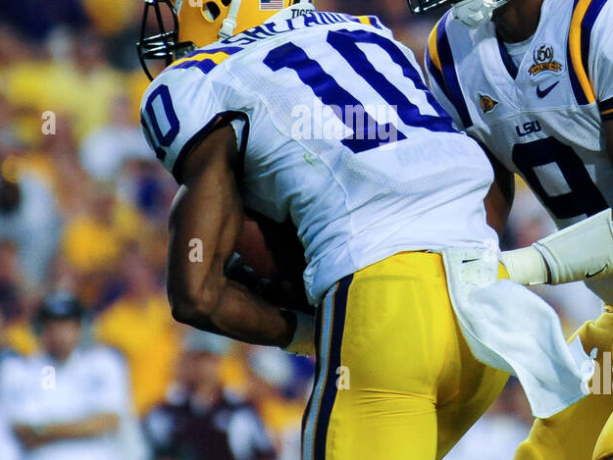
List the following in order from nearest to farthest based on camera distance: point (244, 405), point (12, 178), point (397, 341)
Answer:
1. point (397, 341)
2. point (244, 405)
3. point (12, 178)

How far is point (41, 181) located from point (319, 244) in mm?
4875

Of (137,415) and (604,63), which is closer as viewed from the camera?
(604,63)

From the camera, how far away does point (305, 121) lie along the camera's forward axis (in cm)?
399

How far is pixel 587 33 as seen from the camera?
4.22 m

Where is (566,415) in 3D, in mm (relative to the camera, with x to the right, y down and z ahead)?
(669, 477, 4463)

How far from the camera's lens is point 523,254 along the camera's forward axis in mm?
4104

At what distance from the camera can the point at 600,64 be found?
418 centimetres

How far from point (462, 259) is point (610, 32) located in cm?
69

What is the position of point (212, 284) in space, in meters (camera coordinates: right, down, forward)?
(-0.22, 0.13, 4.04)

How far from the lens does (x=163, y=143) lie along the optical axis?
3998mm

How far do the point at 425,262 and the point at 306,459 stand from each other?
533 millimetres

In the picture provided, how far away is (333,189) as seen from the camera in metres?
4.01

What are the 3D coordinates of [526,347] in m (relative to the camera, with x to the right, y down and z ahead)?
(0.50, 0.27, 3.96)

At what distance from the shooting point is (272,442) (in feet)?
24.4

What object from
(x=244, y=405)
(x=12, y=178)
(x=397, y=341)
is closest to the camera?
(x=397, y=341)

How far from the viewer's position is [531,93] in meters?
4.36

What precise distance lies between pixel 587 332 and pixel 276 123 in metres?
1.17

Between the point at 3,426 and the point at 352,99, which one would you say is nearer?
the point at 352,99

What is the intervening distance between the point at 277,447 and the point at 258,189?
350cm

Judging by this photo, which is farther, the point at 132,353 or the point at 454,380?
the point at 132,353

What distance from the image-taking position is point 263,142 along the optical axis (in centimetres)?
401

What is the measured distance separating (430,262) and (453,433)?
0.52 meters
